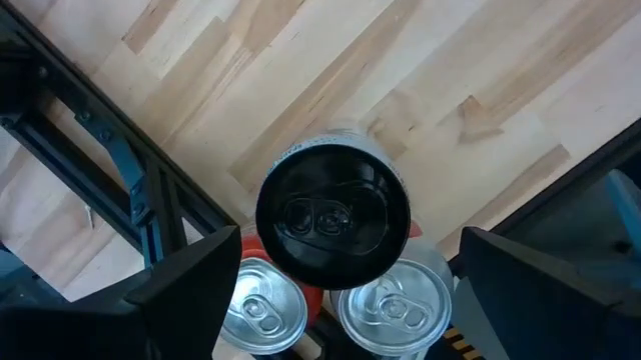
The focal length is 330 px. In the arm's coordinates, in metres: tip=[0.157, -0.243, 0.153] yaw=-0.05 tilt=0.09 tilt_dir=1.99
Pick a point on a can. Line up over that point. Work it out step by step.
Can: at (333, 206)
Spot straight below the gripper: (352, 232)
Error right in the image ≈ -0.006 m
Error up in the image ≈ 0.010 m
Image right, in the arm's axes = (cos(yaw), sin(yaw)) = (cos(-0.05), sin(-0.05)) = (0.999, -0.050)
Image up, in the arm's axes = (-sin(yaw), cos(yaw)) = (0.050, 0.999)
Move = error right * image right + error up * image up = -0.006 * (0.999, -0.050) + 0.010 * (0.050, 0.999) = (-0.005, 0.010) m
Goal = tip + move = (0.157, -0.243) + (-0.005, 0.010) = (0.152, -0.233) m
Distance to move = sqrt((-0.005)^2 + 0.010^2) = 0.011 m
Already lined up (within 0.02 m)? 0.011 < 0.02, so yes
